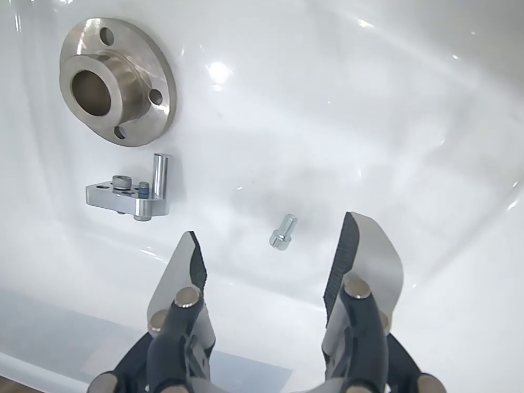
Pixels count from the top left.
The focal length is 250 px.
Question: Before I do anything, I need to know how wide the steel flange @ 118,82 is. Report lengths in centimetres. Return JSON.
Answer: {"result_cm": 6.3}

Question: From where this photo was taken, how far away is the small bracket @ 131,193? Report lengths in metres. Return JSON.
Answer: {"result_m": 0.150}

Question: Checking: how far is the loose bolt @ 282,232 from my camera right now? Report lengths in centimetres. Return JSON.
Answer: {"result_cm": 16.6}

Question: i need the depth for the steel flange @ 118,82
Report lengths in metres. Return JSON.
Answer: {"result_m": 0.107}

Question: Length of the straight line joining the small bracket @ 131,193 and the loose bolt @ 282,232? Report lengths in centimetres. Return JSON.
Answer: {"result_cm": 9.5}

